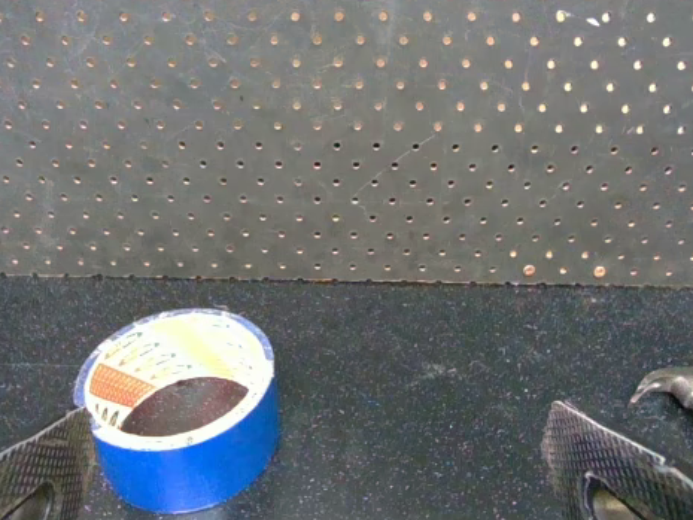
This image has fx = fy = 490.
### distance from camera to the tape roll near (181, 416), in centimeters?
approx. 26.2 cm

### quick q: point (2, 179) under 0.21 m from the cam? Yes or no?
no

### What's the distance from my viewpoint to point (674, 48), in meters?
approx. 0.296 m

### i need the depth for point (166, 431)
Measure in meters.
approx. 0.254 m

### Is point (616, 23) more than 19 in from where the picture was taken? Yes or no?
no

